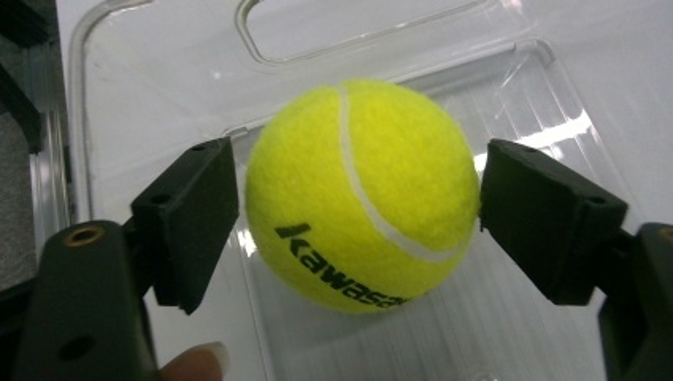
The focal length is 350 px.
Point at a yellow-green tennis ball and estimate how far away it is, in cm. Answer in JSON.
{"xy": [362, 183], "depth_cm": 7.8}
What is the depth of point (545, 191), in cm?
8.0
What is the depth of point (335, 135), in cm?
8.1
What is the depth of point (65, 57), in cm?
17.7
